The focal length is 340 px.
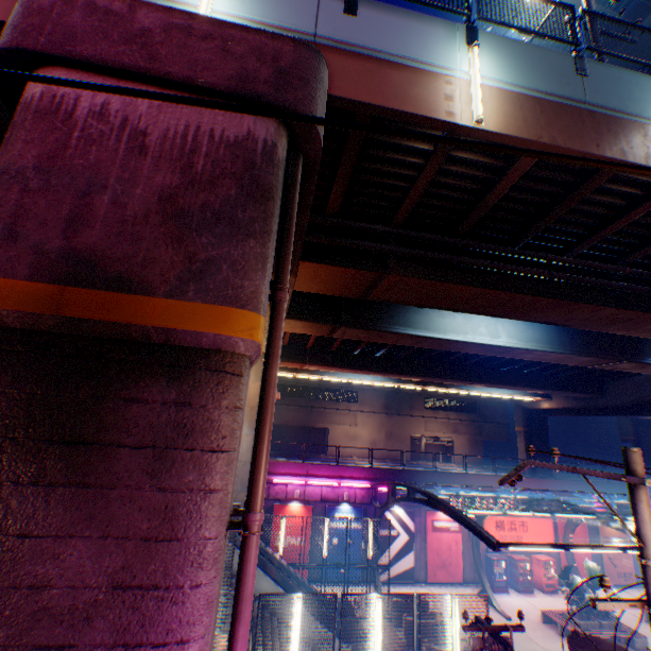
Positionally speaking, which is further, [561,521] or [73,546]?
[561,521]

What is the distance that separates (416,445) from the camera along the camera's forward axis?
48.6 metres

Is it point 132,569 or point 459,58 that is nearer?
point 132,569

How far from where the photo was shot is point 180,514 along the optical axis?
324 cm

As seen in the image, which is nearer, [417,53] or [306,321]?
[417,53]

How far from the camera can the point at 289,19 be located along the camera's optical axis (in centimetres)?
602

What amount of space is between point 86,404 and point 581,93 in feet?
33.1

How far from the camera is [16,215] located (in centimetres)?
360

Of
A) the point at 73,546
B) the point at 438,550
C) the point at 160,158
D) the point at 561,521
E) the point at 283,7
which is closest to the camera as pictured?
the point at 73,546

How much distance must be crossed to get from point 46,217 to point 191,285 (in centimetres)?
172

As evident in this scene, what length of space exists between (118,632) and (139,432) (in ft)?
5.36

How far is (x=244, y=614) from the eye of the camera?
350cm

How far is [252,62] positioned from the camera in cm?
461

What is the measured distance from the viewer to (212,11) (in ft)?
19.0

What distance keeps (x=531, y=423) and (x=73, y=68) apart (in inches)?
1758

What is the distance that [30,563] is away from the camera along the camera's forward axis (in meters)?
2.94

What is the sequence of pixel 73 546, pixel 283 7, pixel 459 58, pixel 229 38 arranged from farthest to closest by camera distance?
pixel 459 58 → pixel 283 7 → pixel 229 38 → pixel 73 546

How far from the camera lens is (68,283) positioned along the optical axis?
3521mm

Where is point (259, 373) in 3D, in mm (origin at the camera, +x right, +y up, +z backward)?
(-4008, -2897, -20574)

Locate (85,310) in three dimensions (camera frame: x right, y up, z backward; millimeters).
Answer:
(-2485, 153, -3482)

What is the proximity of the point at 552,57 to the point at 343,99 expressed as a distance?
4939 mm

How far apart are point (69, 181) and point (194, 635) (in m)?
4.81

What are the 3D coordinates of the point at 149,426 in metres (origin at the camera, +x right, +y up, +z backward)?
(-1.76, -1.01, -3.38)
